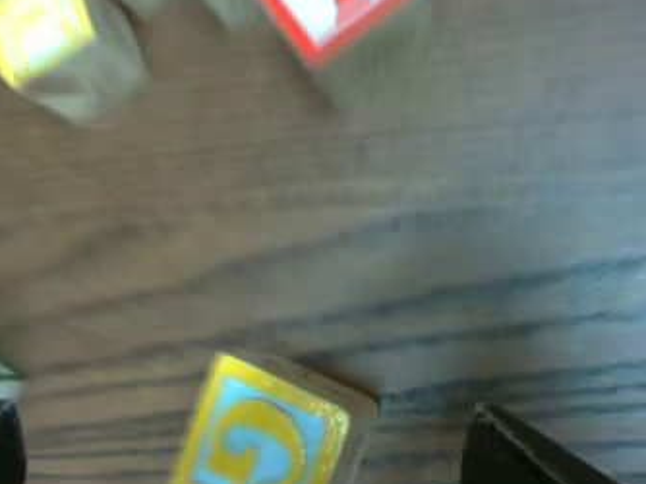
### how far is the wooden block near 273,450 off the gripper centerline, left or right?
Around 0.6 centimetres right.

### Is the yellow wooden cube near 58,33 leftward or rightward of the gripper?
The yellow wooden cube near 58,33? left.

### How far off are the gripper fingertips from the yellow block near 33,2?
I estimate 12.9 centimetres.

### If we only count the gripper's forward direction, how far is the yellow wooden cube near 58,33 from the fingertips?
9.5 centimetres or so.

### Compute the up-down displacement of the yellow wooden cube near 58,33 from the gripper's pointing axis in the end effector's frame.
Roughly 4.4 centimetres up.

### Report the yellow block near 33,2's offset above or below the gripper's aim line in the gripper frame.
Move the gripper 5.1 centimetres up.

